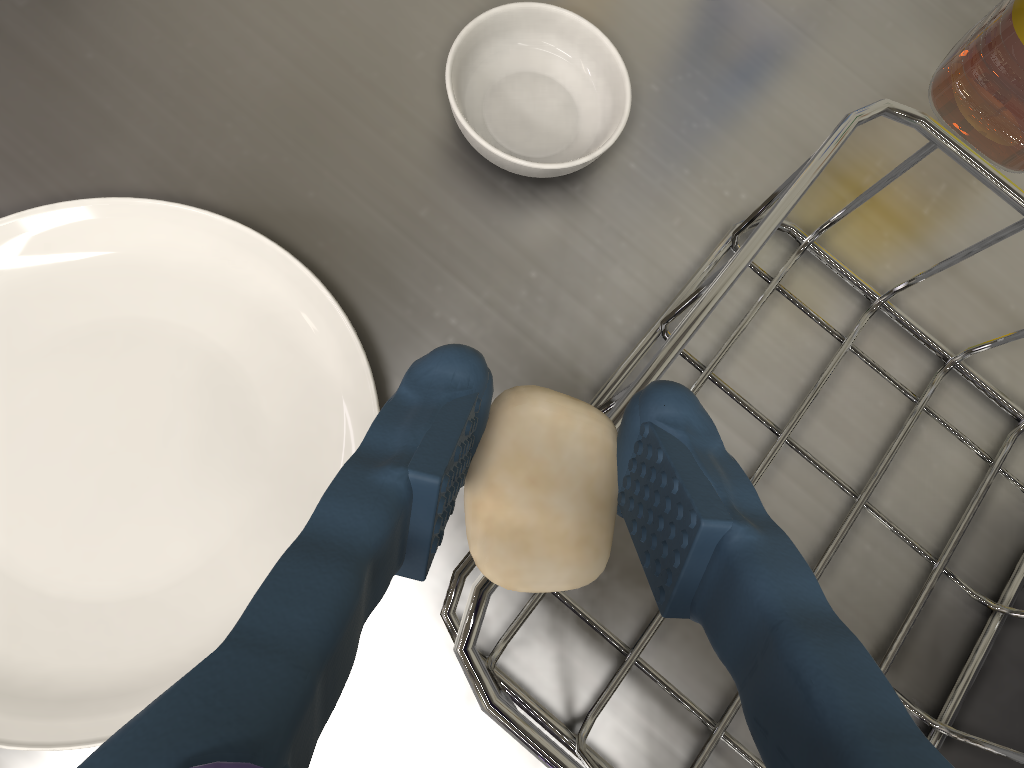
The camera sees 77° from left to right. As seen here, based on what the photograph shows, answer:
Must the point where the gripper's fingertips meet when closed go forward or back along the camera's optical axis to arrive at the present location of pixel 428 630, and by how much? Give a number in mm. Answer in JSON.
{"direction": "forward", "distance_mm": 120}

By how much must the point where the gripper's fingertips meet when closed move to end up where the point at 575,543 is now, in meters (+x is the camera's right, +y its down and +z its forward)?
(0.004, 0.022, -0.009)

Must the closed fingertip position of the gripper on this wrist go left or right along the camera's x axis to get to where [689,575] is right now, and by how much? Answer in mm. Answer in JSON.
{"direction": "right", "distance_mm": 20}

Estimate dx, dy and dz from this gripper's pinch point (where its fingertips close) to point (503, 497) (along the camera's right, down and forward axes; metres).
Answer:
(-0.010, 0.013, -0.009)

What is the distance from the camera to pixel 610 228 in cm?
30.9

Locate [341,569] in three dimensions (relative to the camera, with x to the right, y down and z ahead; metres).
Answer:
(-0.021, 0.023, 0.079)

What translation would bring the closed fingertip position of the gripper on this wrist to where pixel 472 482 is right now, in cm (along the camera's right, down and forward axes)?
(-1.6, 1.1, -0.7)

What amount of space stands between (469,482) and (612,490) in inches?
1.13

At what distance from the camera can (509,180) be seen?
30.7 centimetres

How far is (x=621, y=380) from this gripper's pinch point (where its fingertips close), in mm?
156

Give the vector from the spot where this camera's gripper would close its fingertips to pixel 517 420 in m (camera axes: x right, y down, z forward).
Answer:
(-0.007, -0.002, -0.010)

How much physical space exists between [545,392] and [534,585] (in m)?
0.04

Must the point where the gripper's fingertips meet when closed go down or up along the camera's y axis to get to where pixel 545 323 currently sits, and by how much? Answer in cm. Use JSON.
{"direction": "up", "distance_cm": 3.6}

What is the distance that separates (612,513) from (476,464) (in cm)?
2.9

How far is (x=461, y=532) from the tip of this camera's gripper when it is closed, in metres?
0.14

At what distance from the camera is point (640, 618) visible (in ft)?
0.88

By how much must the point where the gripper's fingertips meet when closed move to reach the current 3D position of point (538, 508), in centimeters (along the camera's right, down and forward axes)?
(-0.3, 1.5, -1.0)

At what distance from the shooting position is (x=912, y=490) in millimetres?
301

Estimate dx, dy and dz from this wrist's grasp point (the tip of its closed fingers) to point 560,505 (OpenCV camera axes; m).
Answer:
(0.001, 0.015, -0.010)

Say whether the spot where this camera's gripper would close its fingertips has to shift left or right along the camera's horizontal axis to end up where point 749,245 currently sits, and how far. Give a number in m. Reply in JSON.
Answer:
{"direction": "right", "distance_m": 0.070}
